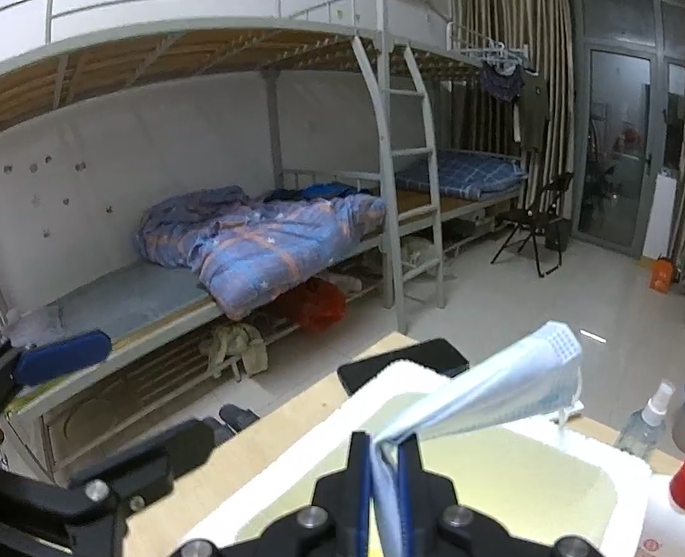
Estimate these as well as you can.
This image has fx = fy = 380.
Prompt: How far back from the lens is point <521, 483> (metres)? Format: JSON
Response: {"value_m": 0.18}

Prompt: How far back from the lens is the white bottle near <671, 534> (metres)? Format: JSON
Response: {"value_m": 0.11}

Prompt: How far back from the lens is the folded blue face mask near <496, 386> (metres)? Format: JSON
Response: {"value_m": 0.11}

